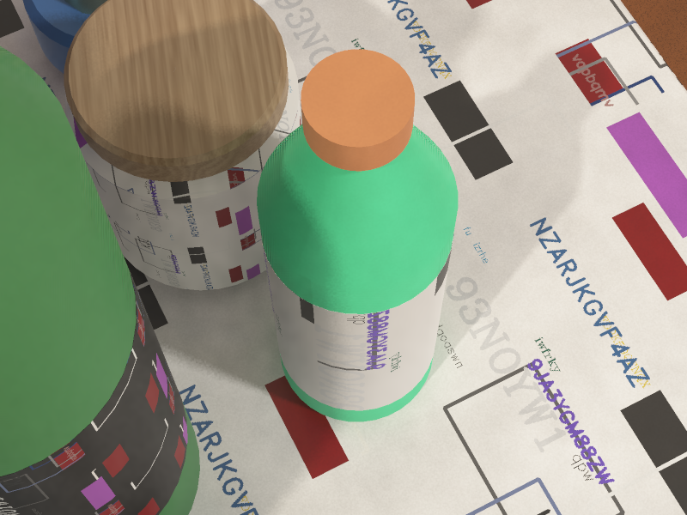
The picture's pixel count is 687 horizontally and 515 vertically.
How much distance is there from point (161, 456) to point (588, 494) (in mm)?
171

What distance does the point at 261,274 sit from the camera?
0.516 metres

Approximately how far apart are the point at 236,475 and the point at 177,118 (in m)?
0.143

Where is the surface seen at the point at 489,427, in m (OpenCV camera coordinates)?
(0.057, 0.066, 0.488)

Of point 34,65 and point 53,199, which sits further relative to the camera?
point 34,65

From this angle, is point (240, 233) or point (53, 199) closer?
point (53, 199)

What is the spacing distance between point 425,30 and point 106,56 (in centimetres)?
17.9

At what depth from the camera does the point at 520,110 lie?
547mm

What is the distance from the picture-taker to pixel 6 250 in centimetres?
25.2

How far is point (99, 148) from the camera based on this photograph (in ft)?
1.394

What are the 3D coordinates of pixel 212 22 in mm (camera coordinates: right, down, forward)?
(-46, -82, 439)

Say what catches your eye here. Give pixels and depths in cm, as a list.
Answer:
- bottle (357, 239): 35.6 cm

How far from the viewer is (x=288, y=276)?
381 mm

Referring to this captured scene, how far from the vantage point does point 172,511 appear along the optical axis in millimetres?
449

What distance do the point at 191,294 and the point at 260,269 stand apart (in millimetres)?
31

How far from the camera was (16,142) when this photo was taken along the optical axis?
25.5 centimetres

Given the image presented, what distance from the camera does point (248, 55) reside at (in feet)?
1.423

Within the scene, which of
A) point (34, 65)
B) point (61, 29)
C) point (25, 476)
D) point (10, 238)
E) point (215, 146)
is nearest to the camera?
point (10, 238)
